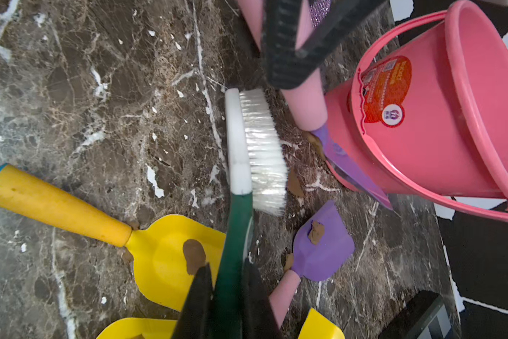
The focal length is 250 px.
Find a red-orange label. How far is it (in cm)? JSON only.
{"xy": [386, 78], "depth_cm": 28.2}
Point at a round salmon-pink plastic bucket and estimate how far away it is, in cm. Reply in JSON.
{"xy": [433, 123], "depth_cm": 23.4}
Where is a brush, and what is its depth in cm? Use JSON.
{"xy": [256, 161], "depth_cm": 12.1}
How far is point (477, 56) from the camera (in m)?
0.31
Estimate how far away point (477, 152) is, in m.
0.21
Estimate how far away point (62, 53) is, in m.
0.23
